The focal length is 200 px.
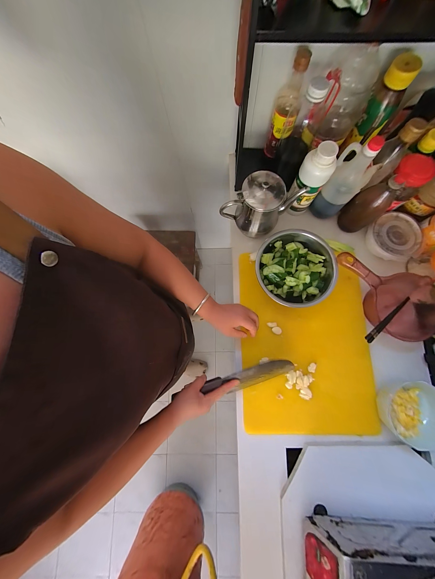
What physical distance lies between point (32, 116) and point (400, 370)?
118.5 centimetres

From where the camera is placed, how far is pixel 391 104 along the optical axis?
1.457 ft

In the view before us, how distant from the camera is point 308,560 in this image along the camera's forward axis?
1.352 feet

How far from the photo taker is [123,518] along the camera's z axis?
1.14m

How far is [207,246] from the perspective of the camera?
1400 mm

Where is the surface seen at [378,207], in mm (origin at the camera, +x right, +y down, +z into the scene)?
(391, -199, 483)

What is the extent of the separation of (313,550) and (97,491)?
1.470ft

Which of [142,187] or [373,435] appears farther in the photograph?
[142,187]

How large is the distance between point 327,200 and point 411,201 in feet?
0.77

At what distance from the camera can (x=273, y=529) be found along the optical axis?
45.0 centimetres

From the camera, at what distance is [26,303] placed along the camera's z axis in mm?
171

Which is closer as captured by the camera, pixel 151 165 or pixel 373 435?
pixel 373 435

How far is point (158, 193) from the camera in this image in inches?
32.57

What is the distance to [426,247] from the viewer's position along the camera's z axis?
53.1 cm

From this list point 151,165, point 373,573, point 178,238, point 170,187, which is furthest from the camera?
point 178,238

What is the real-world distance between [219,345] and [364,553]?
3.297 ft

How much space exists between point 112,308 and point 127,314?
2.5cm

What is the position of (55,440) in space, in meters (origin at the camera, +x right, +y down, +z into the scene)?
(-0.146, 0.135, 0.179)

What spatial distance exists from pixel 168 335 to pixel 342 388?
1.491 feet

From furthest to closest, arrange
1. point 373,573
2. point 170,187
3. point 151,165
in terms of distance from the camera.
point 170,187 > point 151,165 > point 373,573

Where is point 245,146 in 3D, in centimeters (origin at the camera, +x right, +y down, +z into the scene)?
(9.2, -46.9, 65.1)

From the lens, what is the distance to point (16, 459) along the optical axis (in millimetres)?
155

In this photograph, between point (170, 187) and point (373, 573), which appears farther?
point (170, 187)
